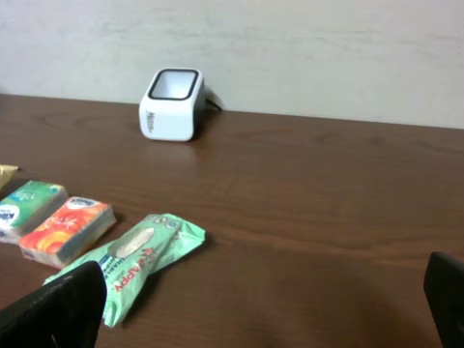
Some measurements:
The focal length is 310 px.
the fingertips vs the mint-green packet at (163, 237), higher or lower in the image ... lower
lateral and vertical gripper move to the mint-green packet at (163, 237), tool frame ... left 0.090 metres, down 0.105 metres
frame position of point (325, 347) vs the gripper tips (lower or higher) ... lower
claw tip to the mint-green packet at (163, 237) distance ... 0.218 metres
